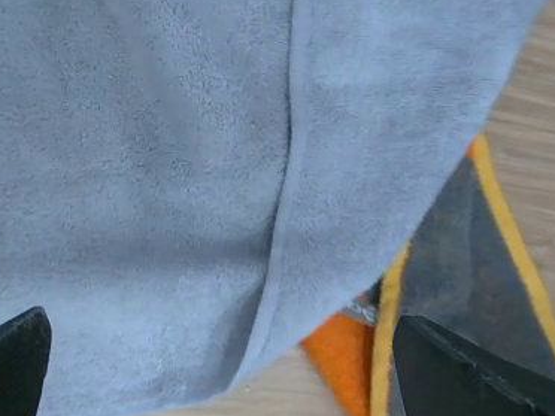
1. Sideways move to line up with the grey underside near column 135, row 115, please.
Close to 3.9 centimetres left.
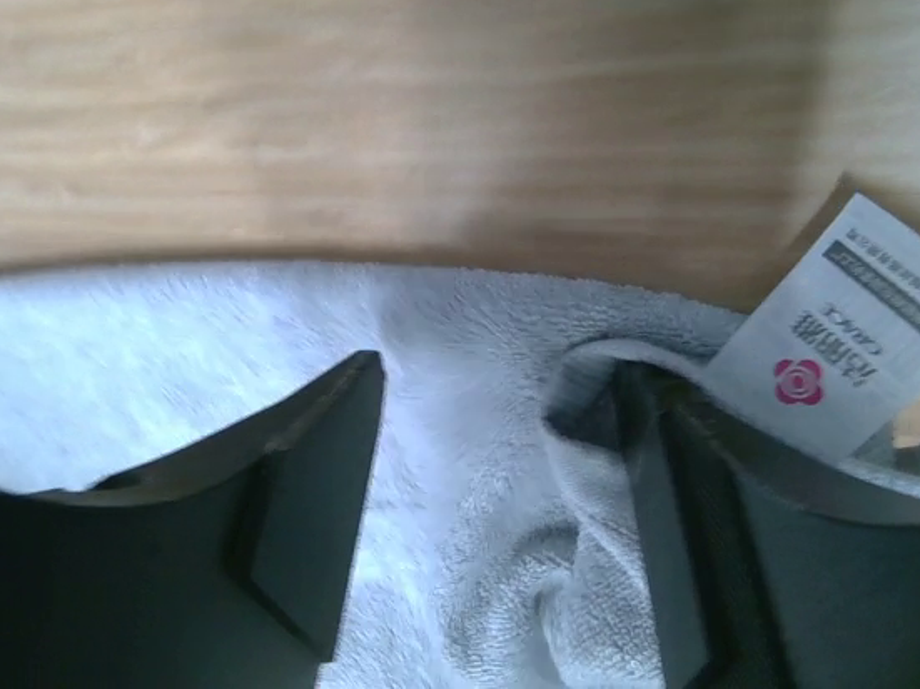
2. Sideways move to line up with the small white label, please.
Close to 7.2 centimetres right.
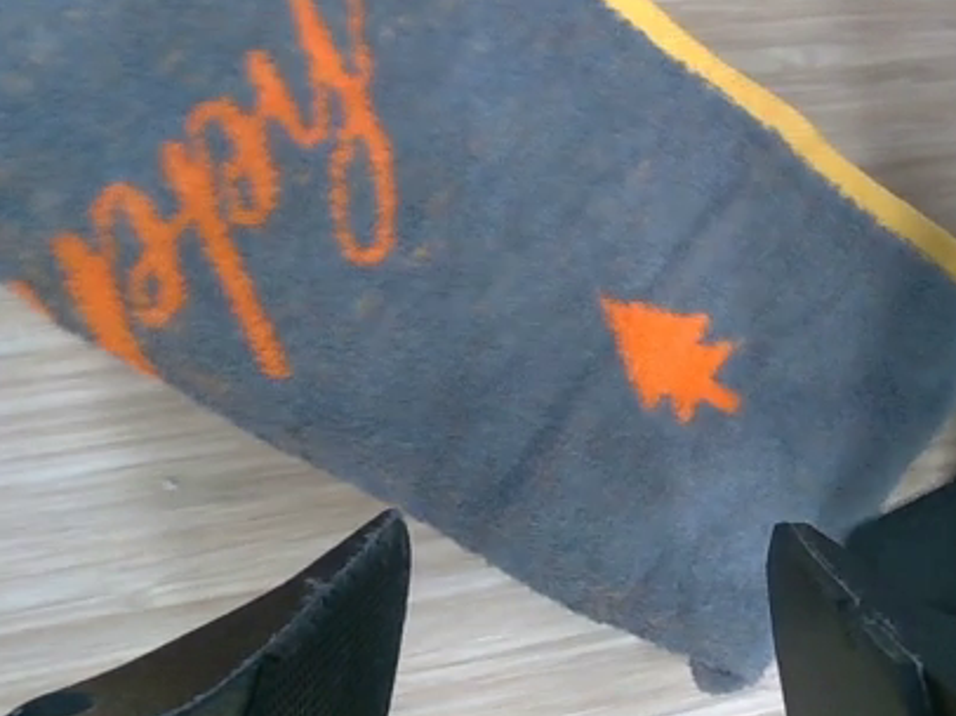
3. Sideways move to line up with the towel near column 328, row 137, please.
Close to 5.6 centimetres left.
